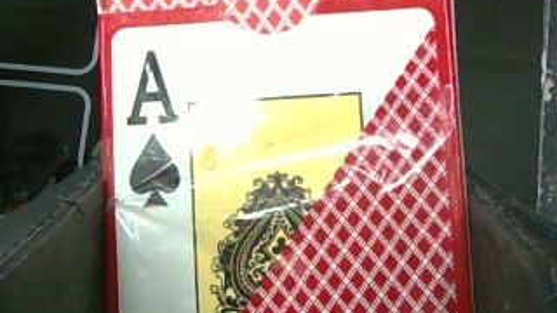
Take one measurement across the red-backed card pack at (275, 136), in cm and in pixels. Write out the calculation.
Real size ≈ 6.2 cm
Edges: (107, 148), (458, 125)
Apparent size = sqrt((458 - 107)^2 + (148 - 125)^2) = 352 px
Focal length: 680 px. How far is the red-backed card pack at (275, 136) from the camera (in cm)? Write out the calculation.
Depth = focal length * real size / apparent size = 680 * 6.2 / 352 = 12.0 cm
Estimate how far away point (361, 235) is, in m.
0.099
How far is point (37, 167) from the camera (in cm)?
30.8
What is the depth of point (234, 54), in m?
0.123
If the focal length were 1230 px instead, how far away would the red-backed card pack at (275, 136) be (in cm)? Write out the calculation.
Depth = focal length * real size / apparent size = 1230 * 6.2 / 352 = 21.7 cm
